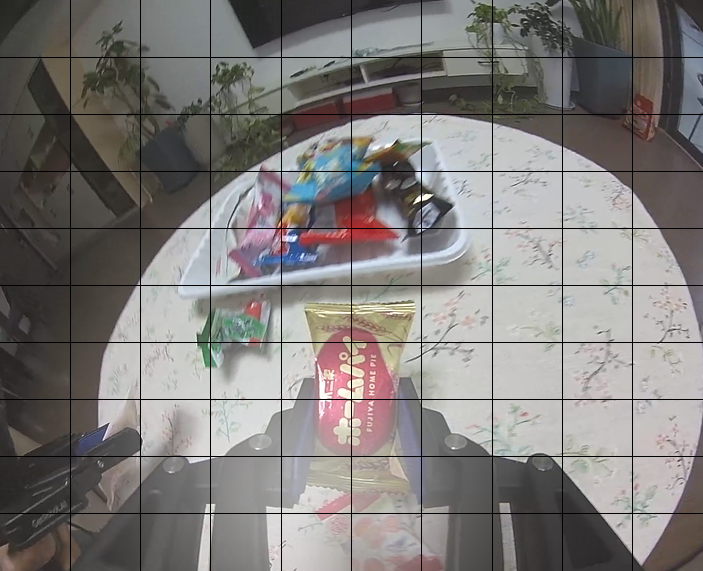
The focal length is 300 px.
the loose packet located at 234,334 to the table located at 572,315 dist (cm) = 25
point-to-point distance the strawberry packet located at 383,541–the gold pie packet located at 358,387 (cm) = 10
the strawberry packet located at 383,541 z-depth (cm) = 11
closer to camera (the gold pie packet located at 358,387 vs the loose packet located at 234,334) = gold pie packet
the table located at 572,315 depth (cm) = 16
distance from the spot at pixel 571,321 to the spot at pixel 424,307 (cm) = 11
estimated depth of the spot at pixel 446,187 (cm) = 23
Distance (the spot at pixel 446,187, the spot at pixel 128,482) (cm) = 39
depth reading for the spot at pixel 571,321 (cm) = 16
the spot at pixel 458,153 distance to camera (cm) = 32
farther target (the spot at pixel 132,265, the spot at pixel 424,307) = spot at pixel 132,265
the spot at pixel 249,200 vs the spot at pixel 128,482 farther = spot at pixel 249,200
